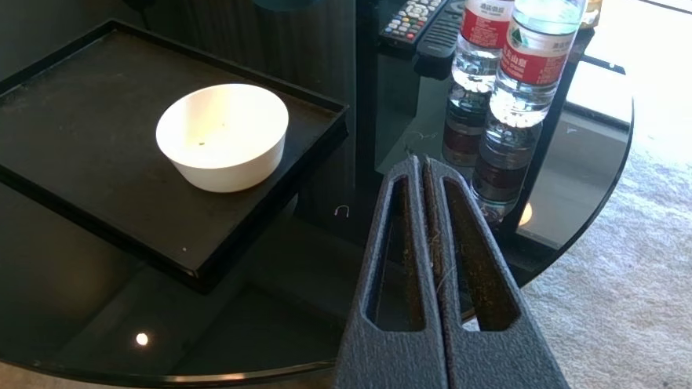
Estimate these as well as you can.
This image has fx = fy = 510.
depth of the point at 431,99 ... 58.0 centimeters
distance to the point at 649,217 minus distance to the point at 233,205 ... 54.2 centimeters
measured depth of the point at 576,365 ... 81.2 centimeters
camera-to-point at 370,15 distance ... 69.8 centimeters
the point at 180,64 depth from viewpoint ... 61.7 centimeters
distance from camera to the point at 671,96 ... 127.0 centimeters
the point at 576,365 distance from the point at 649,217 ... 40.1 centimeters
